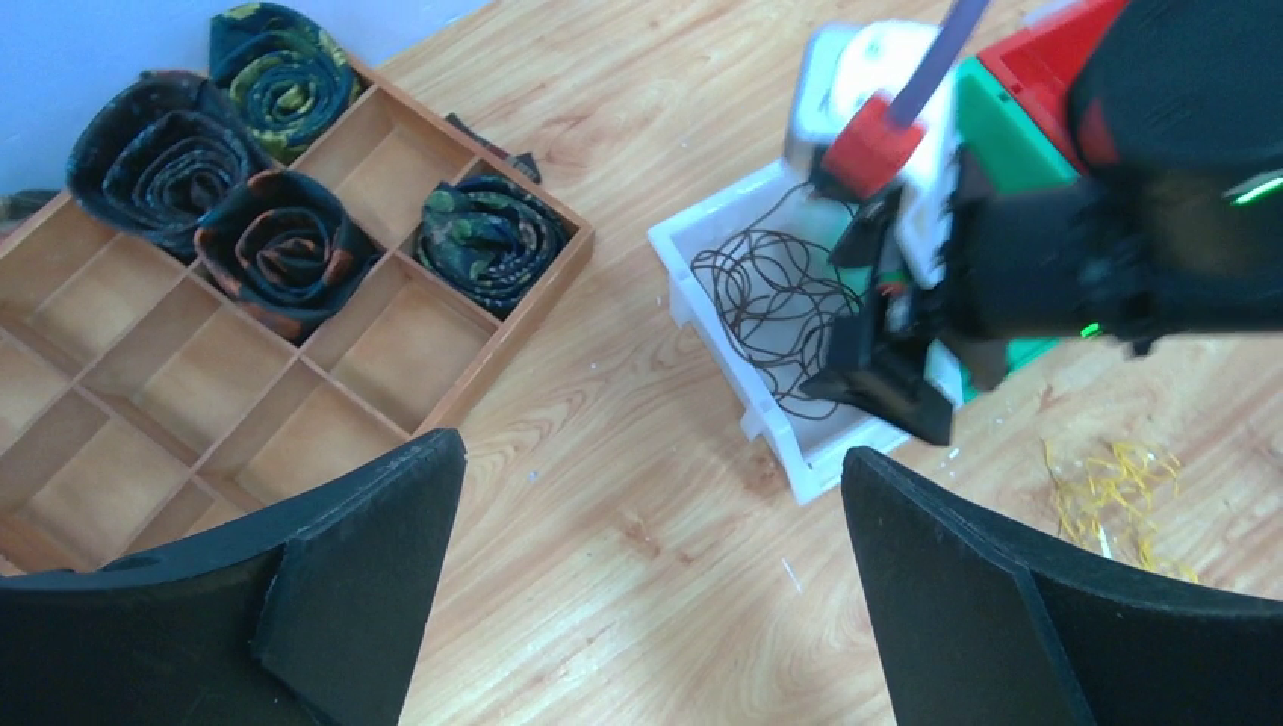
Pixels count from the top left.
The direct distance between the wooden divided tray at pixel (180,419) and the plaid cloth at pixel (286,253) works out to 12 centimetres.
The z-distance from the camera to the wooden divided tray at pixel (180,419) is 40 centimetres.
The depth of the plaid cloth at pixel (286,253) is 40 centimetres.
